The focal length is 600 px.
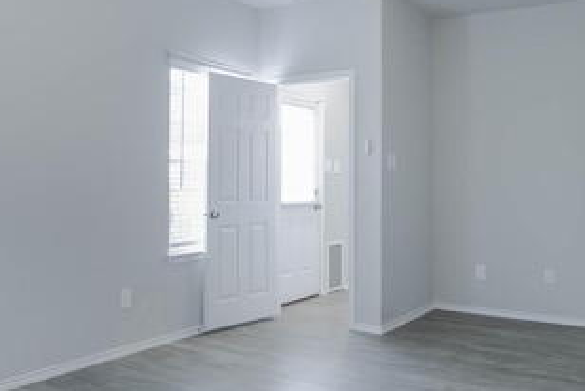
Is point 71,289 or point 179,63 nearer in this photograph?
point 71,289

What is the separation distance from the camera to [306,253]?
6037 mm

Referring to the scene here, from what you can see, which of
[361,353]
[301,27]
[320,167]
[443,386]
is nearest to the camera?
[443,386]

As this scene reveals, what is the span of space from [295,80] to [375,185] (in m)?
1.19

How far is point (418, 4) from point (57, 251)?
133 inches

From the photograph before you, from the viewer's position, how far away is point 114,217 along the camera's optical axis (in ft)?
13.3

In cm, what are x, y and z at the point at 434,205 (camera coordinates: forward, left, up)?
(544, -131, -9)

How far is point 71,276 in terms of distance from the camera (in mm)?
3820

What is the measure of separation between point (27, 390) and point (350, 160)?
2.64 meters

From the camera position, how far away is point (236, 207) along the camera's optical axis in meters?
4.88

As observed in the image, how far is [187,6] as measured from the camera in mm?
4556

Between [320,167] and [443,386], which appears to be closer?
[443,386]

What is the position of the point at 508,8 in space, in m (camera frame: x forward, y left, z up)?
(4.96, -1.86, 1.62)

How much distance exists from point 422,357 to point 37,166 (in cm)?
269

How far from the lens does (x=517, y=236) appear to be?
5.03m

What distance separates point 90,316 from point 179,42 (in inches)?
80.1

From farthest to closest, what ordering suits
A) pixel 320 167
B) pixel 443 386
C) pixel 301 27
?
1. pixel 320 167
2. pixel 301 27
3. pixel 443 386

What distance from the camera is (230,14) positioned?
4959mm

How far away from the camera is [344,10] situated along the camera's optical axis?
15.6 feet

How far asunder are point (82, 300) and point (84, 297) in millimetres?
25

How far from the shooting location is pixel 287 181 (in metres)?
5.97

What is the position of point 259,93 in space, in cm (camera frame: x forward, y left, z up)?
(501, 27, 86)

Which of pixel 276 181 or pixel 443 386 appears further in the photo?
pixel 276 181
